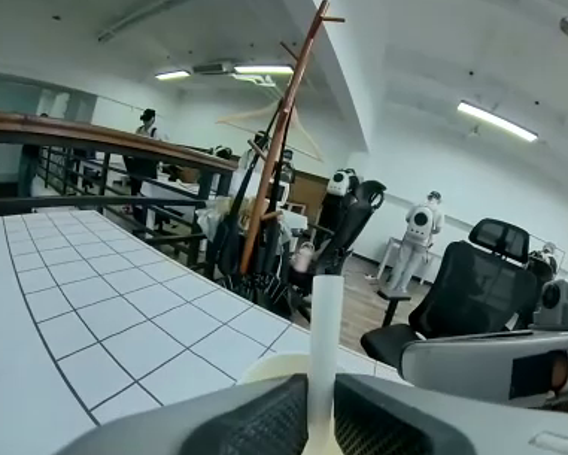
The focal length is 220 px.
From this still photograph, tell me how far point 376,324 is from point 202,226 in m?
1.876

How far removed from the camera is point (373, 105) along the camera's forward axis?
3.155m

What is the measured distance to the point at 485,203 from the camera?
313.5 cm

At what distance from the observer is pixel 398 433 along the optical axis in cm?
4.8

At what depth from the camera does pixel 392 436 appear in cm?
4.9

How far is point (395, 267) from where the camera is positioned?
307.5 cm

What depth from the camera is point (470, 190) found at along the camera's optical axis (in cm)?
326.3

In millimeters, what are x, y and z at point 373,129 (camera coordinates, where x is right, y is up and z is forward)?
(1529, 1797, 3755)

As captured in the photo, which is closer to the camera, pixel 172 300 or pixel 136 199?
pixel 172 300

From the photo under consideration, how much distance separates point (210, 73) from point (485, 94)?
471.4 centimetres

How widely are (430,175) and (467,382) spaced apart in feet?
14.607

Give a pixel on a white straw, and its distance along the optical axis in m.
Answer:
(324, 336), 0.082 m

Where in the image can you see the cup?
[270,372]

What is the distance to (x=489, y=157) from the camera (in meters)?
3.088

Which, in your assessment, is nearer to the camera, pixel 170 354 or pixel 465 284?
pixel 170 354

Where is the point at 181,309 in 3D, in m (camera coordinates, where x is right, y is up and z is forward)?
(-0.141, -0.105, 0.281)

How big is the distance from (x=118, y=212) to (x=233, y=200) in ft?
4.951

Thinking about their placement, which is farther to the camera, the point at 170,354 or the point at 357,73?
the point at 357,73

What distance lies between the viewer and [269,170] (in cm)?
78.7
